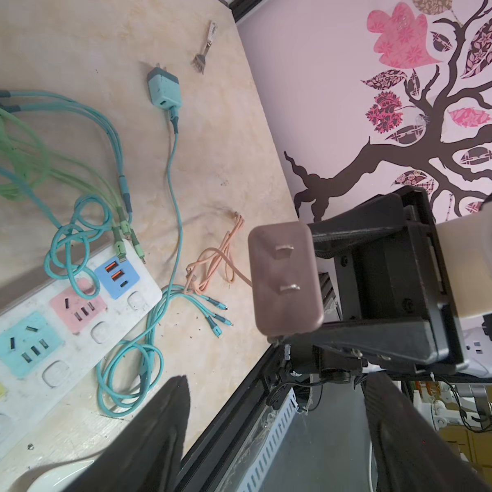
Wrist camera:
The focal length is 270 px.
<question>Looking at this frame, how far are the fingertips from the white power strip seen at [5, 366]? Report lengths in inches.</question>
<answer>roughly 8.7 in</answer>
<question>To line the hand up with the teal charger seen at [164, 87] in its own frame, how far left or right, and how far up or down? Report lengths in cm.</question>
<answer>Go 15.7 cm left and 8.7 cm up.</answer>
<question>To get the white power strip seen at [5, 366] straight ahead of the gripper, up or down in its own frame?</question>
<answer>Move the gripper down.</answer>
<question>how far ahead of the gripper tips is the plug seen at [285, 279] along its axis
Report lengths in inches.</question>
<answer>About 1.0 in, forward only.</answer>
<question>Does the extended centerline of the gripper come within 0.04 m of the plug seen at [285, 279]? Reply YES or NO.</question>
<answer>YES</answer>
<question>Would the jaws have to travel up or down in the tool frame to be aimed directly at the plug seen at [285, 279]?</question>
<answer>It's up.</answer>
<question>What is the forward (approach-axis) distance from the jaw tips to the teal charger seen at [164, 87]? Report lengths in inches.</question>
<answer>15.3 in ahead.</answer>
